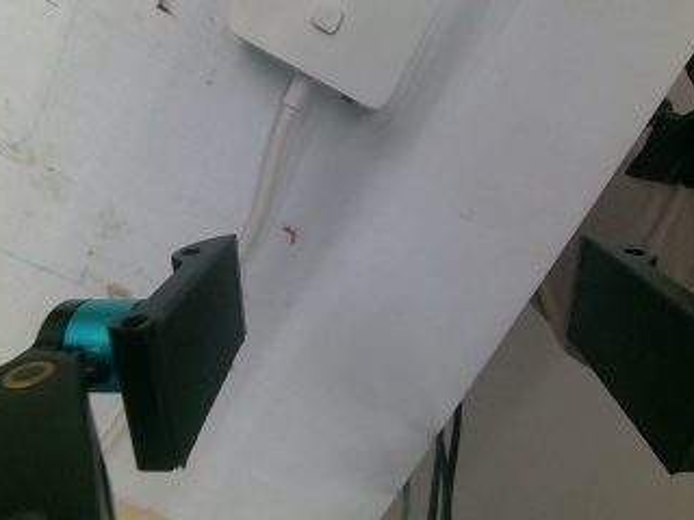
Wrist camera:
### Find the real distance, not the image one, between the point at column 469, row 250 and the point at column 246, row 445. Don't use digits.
one hundred ninety-two millimetres

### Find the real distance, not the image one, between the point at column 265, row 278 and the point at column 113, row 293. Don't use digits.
ninety-four millimetres

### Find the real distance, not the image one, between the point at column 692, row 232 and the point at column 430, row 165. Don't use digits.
two hundred seventy-two millimetres

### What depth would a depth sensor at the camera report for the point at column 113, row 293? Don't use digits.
two hundred eighty-eight millimetres

